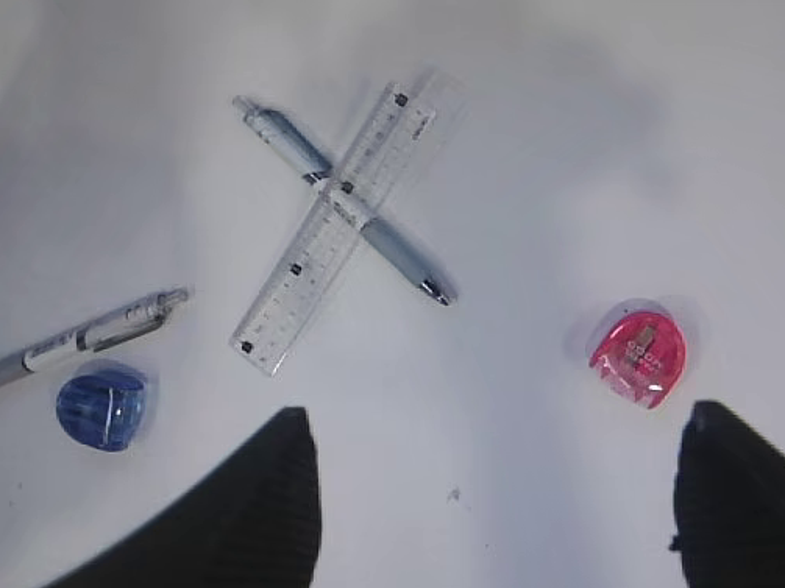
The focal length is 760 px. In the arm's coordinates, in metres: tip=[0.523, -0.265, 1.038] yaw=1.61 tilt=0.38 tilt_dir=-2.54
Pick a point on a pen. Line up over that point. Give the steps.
Pen: at (147, 314)
Going straight down, the gripper lands at: (590, 265)
Error right in the image ~ -0.224 m
Error up in the image ~ -0.028 m
Image right, in the arm's axes = (cos(yaw), sin(yaw)) = (cos(1.61), sin(1.61)) = (-0.039, 0.999)
Image up, in the arm's axes = (-sin(yaw), cos(yaw)) = (-0.999, -0.039)
Move = error right * image right + error up * image up = -0.224 * (-0.039, 0.999) + (-0.028) * (-0.999, -0.039) = (0.037, -0.223) m
Target = tip + move = (0.523, -0.265) + (0.037, -0.223) = (0.560, -0.488) m
Distance to move = sqrt(0.037**2 + (-0.223)**2) = 0.226 m
Lined up already (within 0.02 m)? 0.226 >= 0.02, so no
